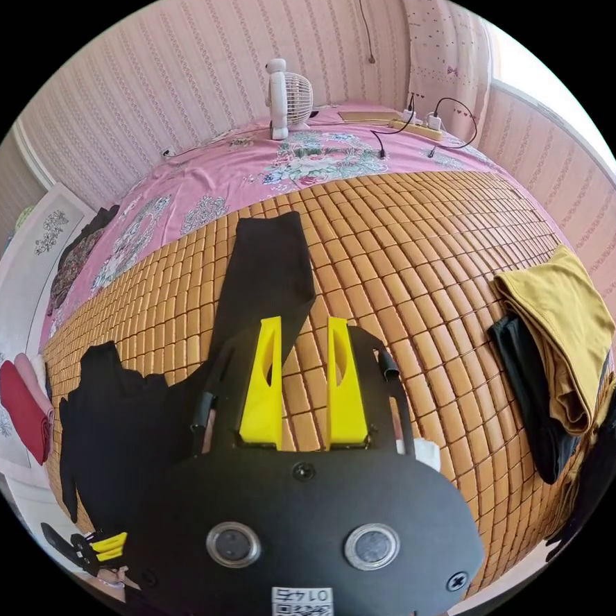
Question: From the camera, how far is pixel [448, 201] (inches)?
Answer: I'd estimate 10.1 inches.

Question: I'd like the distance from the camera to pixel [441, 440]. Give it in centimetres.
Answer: 12.3 centimetres from the camera.

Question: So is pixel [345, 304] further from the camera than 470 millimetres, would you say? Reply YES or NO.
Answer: NO

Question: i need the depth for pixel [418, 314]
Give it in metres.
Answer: Looks like 0.180 metres.

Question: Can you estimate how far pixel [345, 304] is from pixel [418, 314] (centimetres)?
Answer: Just about 7.6 centimetres.

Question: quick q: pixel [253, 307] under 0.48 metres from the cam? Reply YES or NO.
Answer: YES

